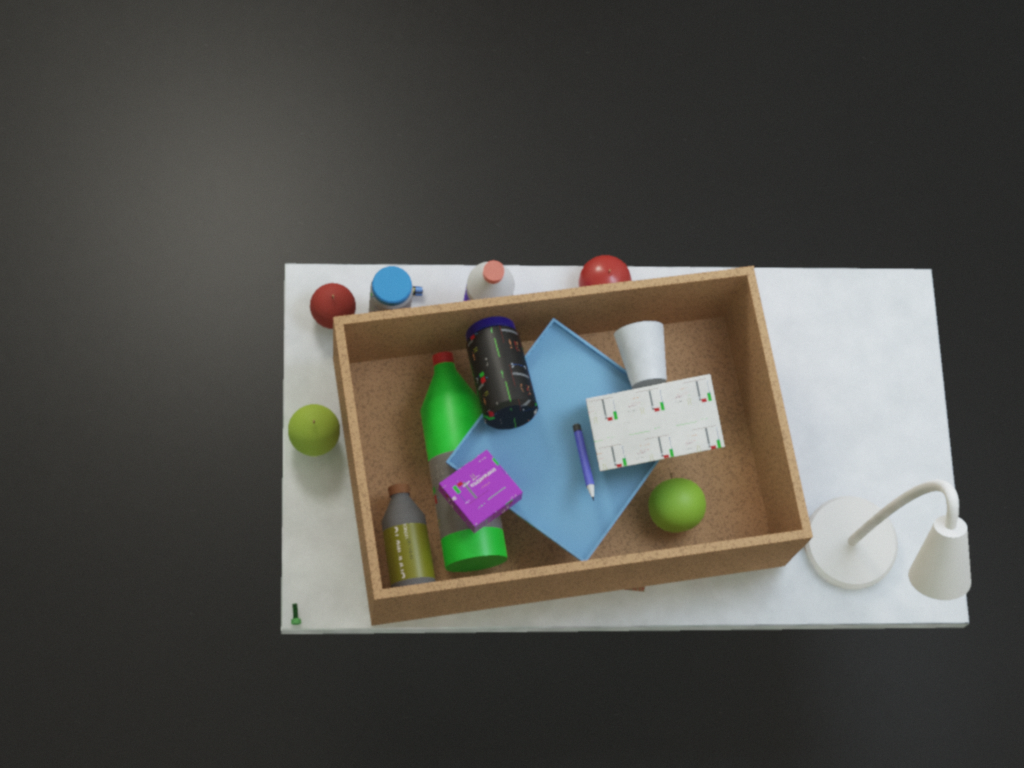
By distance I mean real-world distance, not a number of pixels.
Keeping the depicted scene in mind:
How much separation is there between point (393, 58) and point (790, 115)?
781mm

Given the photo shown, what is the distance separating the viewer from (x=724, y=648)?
338.8 centimetres

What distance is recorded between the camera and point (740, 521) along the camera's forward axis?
9.092ft

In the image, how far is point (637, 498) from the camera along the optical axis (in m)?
2.768

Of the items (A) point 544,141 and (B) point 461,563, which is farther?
(A) point 544,141

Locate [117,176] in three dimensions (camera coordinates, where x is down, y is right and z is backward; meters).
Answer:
(-0.387, -0.735, -3.571)

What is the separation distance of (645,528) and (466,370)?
0.348 m

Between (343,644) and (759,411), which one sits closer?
(759,411)

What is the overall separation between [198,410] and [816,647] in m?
1.182

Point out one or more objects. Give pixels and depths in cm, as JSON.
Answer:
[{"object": "marker", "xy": [584, 459], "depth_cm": 264.5}, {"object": "cup", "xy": [643, 353], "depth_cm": 265.1}]

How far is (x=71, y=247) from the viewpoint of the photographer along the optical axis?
3517mm

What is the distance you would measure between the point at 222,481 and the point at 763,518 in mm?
1078

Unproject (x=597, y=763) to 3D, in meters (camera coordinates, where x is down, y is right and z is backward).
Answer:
(0.654, 0.147, -3.301)

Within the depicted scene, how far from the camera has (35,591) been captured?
10.849ft

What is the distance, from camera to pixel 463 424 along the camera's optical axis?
105.84 inches

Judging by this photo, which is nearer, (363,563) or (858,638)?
(363,563)

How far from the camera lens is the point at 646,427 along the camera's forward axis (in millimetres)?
2614

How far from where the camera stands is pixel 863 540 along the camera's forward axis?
2.764m
